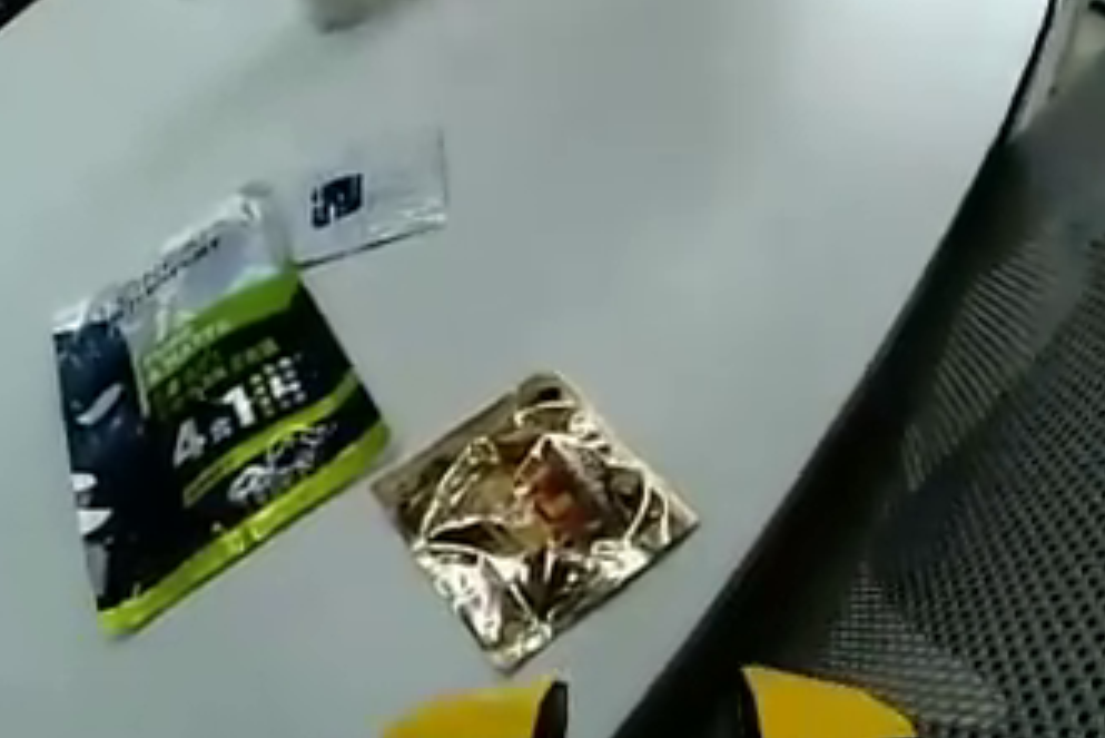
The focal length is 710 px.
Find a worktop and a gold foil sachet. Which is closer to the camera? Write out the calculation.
Worktop: pixel (639, 148), depth ≈ 25.6 cm
Gold foil sachet: pixel (532, 515), depth ≈ 17.5 cm
Comparison: 17.5 < 25.6
Closer to the camera: gold foil sachet
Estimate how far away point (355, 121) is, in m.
0.28
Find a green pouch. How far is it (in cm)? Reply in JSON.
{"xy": [208, 405], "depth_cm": 19.9}
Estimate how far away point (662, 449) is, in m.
0.18
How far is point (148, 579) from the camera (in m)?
0.17
